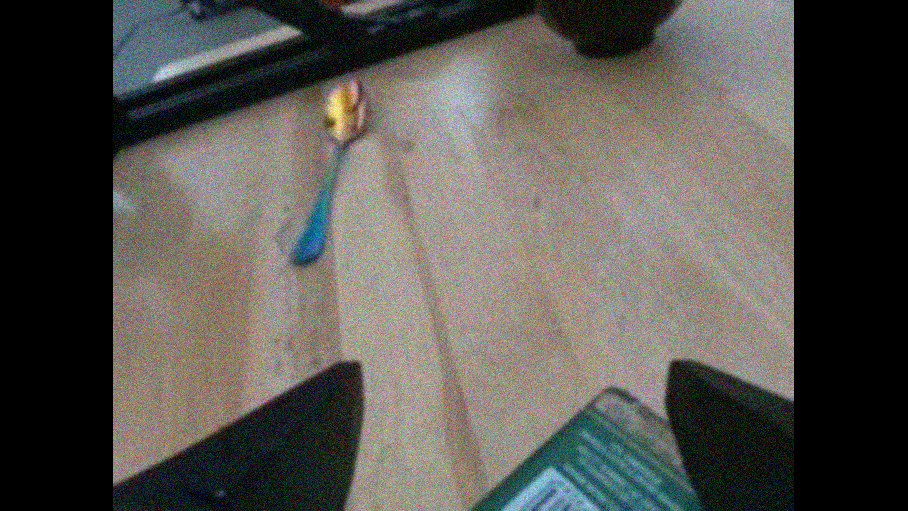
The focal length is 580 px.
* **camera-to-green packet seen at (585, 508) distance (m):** 0.135
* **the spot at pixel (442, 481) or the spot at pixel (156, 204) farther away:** spot at pixel (156, 204)
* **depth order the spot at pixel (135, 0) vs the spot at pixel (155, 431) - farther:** spot at pixel (135, 0)
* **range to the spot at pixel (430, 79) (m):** 0.447
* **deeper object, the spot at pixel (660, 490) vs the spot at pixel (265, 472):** spot at pixel (660, 490)
